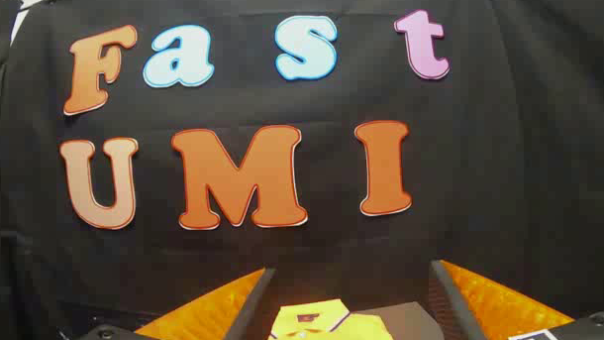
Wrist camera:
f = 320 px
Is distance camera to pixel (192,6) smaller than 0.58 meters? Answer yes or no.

no

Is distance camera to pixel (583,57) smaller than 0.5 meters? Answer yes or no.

no

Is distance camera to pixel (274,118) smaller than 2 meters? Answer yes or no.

yes

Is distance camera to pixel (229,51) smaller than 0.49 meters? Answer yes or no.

no

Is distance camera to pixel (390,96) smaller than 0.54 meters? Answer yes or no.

no

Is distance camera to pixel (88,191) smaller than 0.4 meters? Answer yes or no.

no

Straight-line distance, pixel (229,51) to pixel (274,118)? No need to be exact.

0.35 meters

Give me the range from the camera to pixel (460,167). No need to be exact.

1.08 meters

